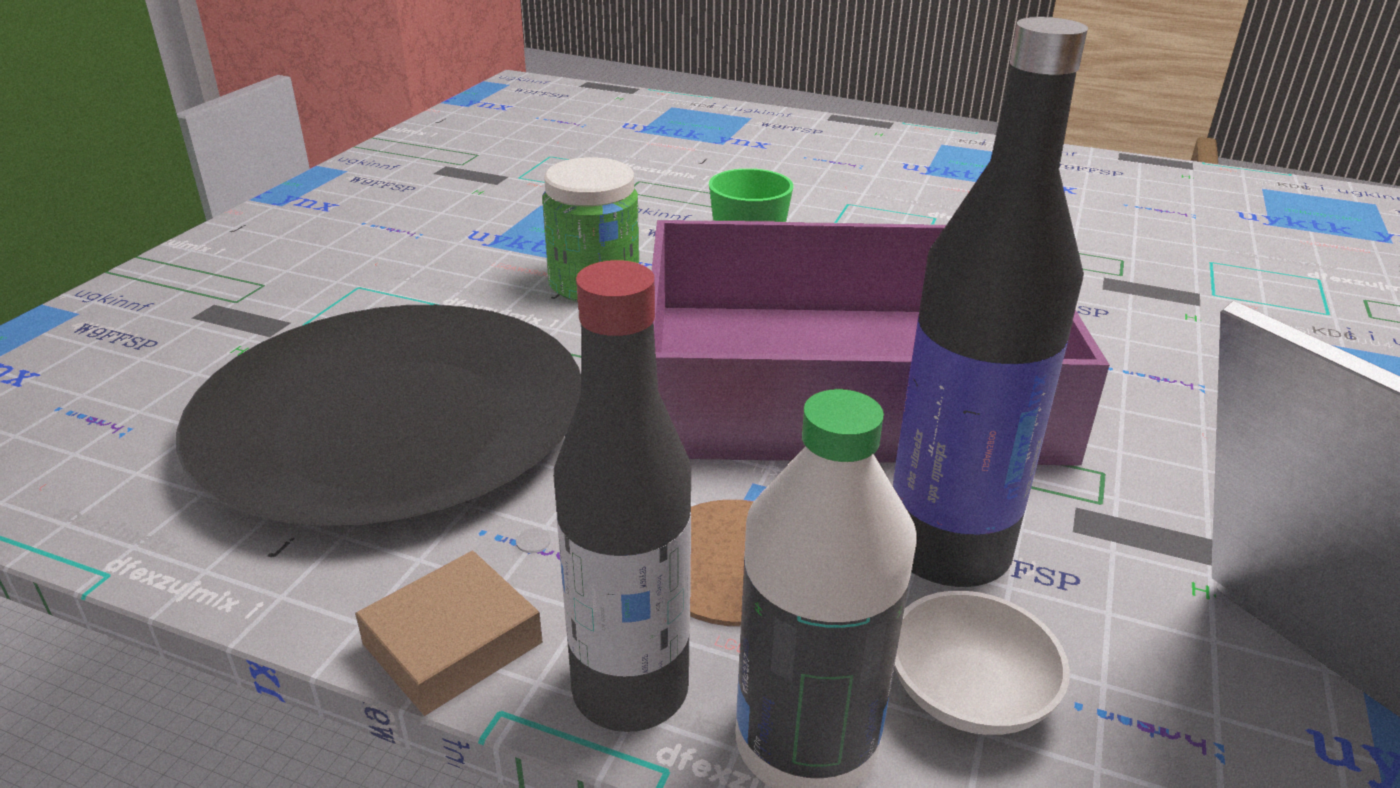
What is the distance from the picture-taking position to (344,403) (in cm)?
71.4

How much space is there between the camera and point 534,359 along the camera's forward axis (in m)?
0.745

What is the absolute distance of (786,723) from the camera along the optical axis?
0.436 metres

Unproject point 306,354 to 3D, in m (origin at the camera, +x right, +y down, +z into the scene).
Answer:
(-0.293, -0.029, 0.751)

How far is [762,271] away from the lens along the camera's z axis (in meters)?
0.821

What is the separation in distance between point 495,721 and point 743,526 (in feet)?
0.624

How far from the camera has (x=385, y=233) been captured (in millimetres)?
962

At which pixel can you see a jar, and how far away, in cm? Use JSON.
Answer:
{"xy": [588, 218], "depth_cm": 80.3}

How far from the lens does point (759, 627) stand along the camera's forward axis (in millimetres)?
420

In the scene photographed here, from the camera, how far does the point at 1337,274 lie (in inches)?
36.09

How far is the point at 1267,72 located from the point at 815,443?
3.222 m

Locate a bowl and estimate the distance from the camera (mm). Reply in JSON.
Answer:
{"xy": [980, 662], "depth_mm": 524}

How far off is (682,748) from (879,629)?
5.23 inches

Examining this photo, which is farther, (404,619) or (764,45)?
(764,45)

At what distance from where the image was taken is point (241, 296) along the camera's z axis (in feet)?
2.799

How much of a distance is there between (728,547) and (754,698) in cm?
15.6

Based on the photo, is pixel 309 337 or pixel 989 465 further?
pixel 309 337

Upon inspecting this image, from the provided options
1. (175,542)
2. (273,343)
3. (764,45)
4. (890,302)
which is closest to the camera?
(175,542)

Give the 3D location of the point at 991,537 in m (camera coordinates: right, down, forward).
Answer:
(0.161, 0.079, 0.557)
